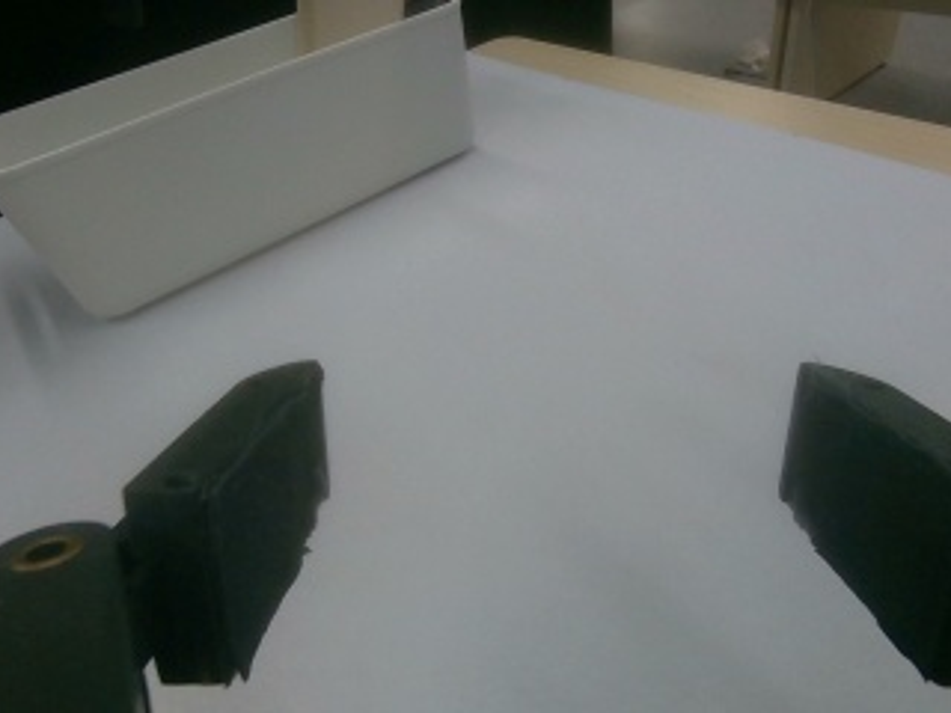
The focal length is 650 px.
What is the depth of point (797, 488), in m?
0.092
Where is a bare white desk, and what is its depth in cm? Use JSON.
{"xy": [583, 343], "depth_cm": 28.5}
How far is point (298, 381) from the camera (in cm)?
8.8
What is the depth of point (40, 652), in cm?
4.9
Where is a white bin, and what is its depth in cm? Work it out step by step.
Location: (227, 147)
Edge pixels: (20, 230), (465, 62)
Apparent size = sqrt((465 - 20)^2 + (230 - 62)^2) = 476 px
True size: about 25.8 cm
Distance from the camera = focal length * true size / apparent size = 650 * 25.8 / 476 = 35.2 cm
